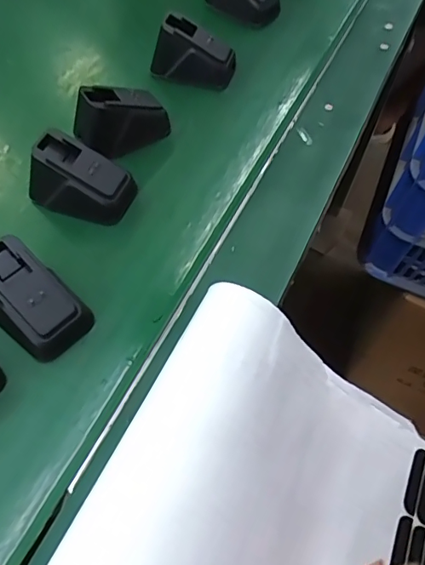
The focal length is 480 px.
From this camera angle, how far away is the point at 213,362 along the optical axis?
9.24 inches

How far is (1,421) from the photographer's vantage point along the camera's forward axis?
258mm

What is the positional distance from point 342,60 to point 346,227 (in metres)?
0.804

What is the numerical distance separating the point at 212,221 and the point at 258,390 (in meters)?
0.145

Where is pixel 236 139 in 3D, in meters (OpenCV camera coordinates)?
(0.019, -0.114, 0.387)

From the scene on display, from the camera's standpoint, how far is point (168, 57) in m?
0.410

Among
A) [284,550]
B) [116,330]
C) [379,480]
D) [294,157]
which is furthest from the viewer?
[294,157]

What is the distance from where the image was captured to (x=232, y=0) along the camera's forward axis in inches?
18.31

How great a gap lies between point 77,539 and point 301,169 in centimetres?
28.6

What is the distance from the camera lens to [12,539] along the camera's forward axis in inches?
8.98

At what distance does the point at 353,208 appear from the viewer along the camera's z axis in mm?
1188

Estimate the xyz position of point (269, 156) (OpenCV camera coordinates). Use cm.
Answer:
(4.5, -9.9, 38.0)

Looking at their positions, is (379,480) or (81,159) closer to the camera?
(379,480)

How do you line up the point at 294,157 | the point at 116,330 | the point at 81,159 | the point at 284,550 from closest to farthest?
the point at 284,550 < the point at 116,330 < the point at 81,159 < the point at 294,157

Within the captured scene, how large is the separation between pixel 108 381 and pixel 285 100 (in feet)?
0.918

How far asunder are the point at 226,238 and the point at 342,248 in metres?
0.942

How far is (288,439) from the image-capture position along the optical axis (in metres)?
0.236

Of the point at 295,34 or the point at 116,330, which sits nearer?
the point at 116,330

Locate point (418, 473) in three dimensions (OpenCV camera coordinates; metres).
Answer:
(0.118, 0.109, 0.273)

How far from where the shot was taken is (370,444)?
26.6 cm

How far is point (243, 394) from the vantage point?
23.2cm

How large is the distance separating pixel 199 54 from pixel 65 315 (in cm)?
25.4

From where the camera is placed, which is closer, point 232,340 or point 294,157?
point 232,340
